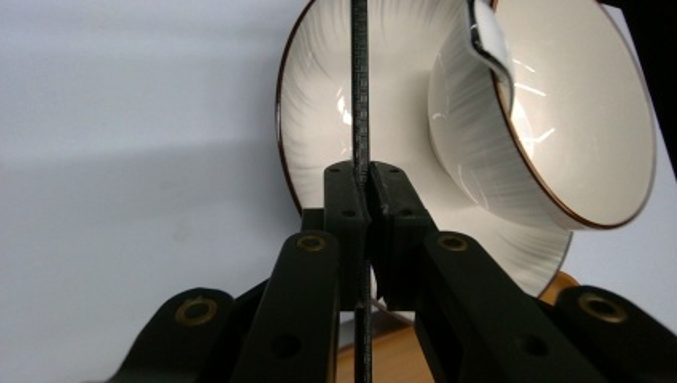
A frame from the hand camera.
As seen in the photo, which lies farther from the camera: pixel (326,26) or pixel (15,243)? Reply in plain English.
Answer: That's pixel (326,26).
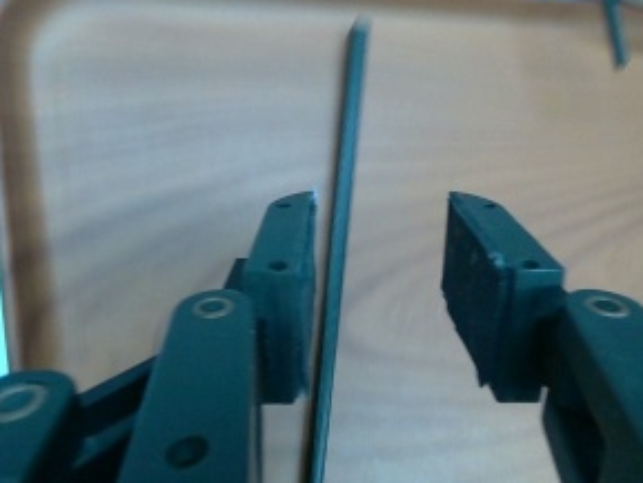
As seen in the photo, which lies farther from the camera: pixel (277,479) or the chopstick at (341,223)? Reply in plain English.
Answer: That's the chopstick at (341,223).
